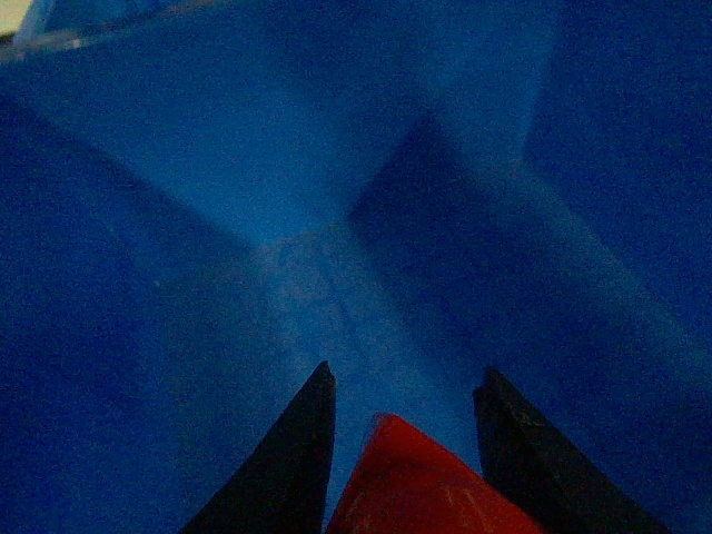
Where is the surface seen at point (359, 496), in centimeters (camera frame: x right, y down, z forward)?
(-0.1, 3.8, 7.7)

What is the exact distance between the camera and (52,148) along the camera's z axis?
23.4 cm

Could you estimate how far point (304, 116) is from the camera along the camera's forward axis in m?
0.275

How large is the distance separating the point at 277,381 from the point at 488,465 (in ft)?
0.691

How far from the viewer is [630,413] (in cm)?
25.2

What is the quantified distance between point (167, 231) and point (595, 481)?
29.5 cm

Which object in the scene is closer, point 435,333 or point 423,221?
point 435,333

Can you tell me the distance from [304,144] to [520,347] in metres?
0.191

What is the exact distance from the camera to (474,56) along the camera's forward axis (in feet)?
0.938

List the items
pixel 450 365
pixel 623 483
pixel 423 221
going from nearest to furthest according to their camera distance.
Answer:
pixel 623 483 < pixel 450 365 < pixel 423 221

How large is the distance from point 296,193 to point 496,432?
0.262m

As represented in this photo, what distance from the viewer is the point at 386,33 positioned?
255 mm

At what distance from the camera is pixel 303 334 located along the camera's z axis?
299 millimetres

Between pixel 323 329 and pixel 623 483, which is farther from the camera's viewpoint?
pixel 323 329

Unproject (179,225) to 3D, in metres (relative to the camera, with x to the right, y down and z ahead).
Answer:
(-0.126, -0.036, 0.301)

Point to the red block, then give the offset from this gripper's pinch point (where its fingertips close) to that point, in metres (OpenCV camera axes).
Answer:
(418, 478), offset (0.000, 0.011, -0.027)

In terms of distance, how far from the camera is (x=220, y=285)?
1.069 ft

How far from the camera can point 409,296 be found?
1.015ft
